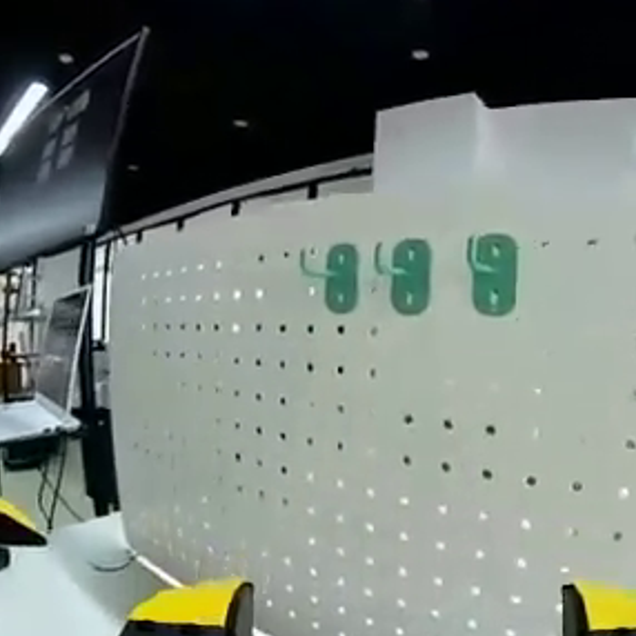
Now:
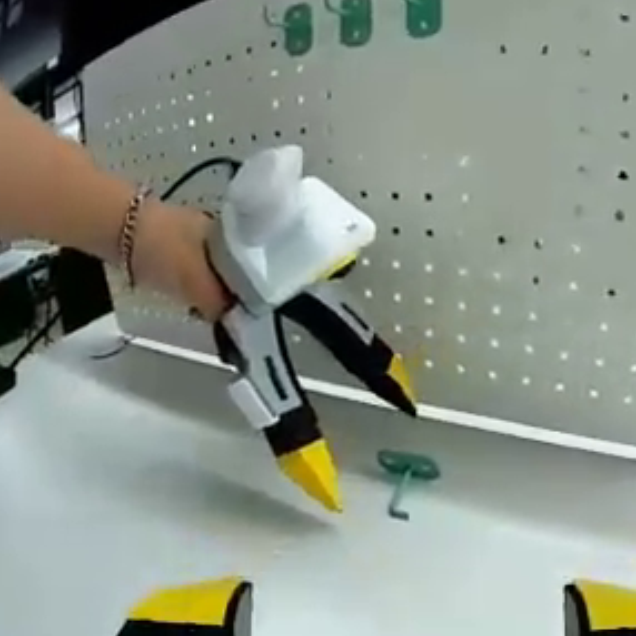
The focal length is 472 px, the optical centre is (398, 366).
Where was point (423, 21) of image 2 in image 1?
[494, 293]
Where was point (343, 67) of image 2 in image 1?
[394, 339]
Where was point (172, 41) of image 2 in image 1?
[203, 255]
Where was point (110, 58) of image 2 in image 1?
[140, 253]
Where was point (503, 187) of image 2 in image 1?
[575, 514]
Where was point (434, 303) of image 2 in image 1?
[479, 627]
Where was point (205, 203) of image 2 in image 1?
[225, 458]
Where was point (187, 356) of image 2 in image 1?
hidden
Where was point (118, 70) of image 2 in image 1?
[147, 270]
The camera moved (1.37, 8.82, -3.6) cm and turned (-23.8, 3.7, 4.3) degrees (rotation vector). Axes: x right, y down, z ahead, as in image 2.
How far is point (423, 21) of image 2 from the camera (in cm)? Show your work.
In image 1: (494, 293)
Lens distortion: too large to triangulate
Depth by eye ≈ 25.1 cm
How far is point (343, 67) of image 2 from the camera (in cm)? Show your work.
In image 1: (394, 339)
Lens distortion: too large to triangulate
Depth by eye ≈ 28.9 cm
